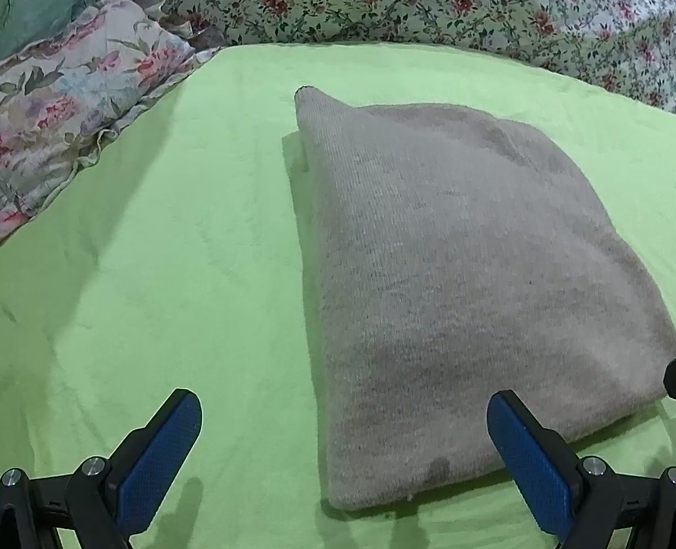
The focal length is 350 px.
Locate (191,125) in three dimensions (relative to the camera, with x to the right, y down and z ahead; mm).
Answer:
(-175, -180, 363)

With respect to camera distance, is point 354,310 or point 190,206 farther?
point 190,206

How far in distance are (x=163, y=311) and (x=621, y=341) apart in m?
0.302

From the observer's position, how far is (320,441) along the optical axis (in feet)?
0.554

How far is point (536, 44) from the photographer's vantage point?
0.426 meters

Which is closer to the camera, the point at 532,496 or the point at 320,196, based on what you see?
the point at 532,496

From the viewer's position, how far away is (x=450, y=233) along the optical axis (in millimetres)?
177

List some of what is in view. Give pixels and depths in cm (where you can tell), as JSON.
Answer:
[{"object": "folded grey sweater", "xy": [463, 280], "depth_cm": 16.6}, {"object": "floral pillow", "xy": [54, 124]}, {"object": "green sheet", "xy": [138, 264], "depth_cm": 24.8}]

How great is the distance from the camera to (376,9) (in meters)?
0.423

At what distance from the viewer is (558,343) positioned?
0.154 m

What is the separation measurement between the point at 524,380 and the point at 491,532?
85 mm

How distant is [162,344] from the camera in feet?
0.669

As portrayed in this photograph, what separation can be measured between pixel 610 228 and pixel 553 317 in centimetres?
11.5

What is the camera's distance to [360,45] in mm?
450

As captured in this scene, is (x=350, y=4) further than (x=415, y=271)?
Yes

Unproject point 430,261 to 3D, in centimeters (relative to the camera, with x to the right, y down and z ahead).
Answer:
(4.6, -0.7, 16.9)

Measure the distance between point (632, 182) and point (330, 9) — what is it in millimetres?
487

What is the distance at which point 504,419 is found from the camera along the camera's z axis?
0.094 m
